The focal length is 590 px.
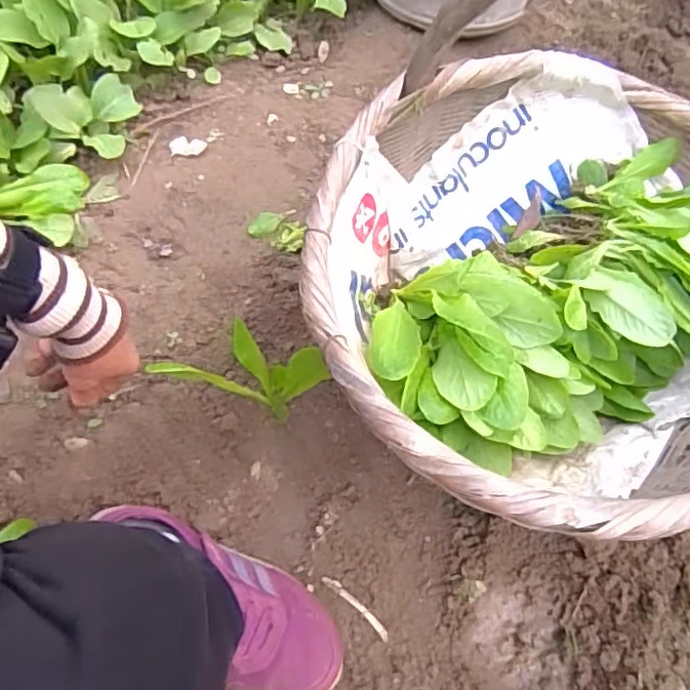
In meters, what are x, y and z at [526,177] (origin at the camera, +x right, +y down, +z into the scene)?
(0.200, -0.179, 0.641)

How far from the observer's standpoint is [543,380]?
0.524 m

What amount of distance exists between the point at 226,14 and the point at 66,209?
0.372 metres

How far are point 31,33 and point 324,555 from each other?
2.416 feet

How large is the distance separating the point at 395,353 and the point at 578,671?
339 mm

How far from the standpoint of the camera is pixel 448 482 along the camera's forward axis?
355mm

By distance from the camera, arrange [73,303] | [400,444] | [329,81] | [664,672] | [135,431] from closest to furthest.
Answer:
[400,444]
[73,303]
[664,672]
[135,431]
[329,81]

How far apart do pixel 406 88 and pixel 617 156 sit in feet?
0.888

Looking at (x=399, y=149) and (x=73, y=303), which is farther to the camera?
(x=399, y=149)

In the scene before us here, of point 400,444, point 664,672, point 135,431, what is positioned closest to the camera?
point 400,444

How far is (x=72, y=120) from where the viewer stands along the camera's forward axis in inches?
29.72

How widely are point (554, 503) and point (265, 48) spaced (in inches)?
30.90

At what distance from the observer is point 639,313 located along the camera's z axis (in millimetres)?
540

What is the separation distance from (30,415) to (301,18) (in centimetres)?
69.2

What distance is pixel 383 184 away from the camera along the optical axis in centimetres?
57.5

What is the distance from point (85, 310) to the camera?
1.421 ft

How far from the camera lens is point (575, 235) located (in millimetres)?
587

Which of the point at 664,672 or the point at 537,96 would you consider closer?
the point at 664,672

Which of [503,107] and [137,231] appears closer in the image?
[503,107]

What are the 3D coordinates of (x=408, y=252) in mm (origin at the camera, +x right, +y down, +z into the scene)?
(72, -97, 639)

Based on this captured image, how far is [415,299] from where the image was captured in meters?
0.558

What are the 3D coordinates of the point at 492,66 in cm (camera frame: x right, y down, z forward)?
(13.8, -25.2, 54.6)

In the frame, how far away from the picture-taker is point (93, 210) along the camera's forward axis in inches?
28.71
